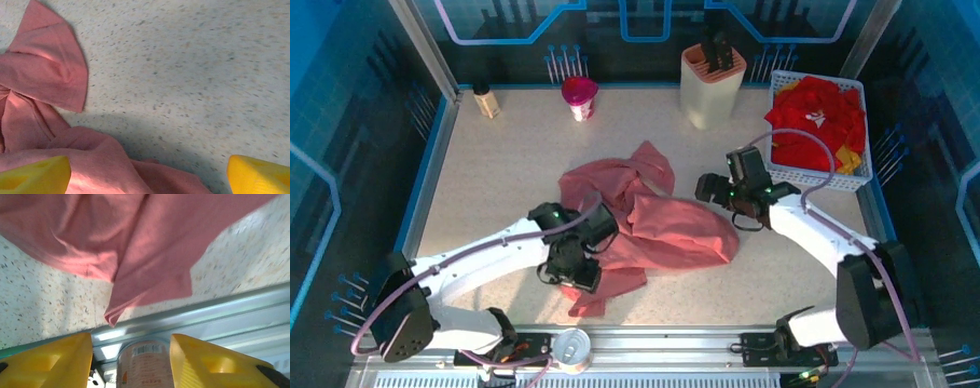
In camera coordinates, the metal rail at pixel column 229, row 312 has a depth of 0.190 m.
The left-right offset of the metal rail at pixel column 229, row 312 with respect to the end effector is 0.096 m right.
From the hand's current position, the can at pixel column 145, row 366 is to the right.
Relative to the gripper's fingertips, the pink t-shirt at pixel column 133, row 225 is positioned 0.001 m right, 0.036 m up and 0.080 m forward.
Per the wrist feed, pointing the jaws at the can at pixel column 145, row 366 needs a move down.
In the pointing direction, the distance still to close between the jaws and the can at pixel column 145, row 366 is 0.046 m.
